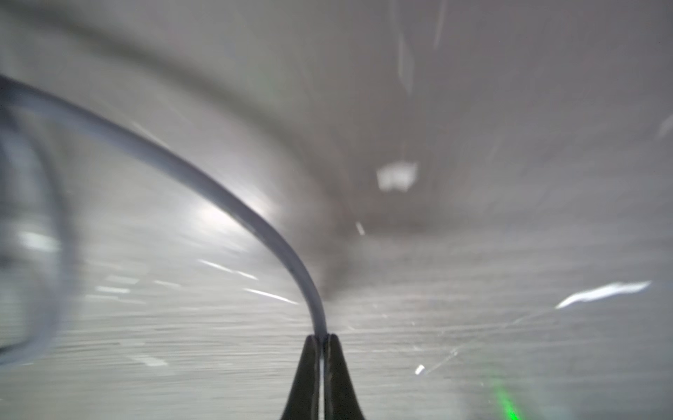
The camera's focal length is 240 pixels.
Relative to the camera, is the point at (273, 57) farther off than the point at (115, 233)? Return a boolean. false
Relative to the camera, is the point at (58, 232) farther off than the point at (136, 359)? Return a boolean. false
In this picture, how far from the camera is the point at (310, 203)? 82 mm
Need depth of the point at (477, 123) from the camera. 69 mm
The point at (591, 118) is how far from the camera? 68 mm
Now find how far the point at (273, 57) is from the point at (591, 118). 92 mm
How far would I have to move to get from the point at (310, 203) to the point at (136, 359) in a straight line? 134 mm
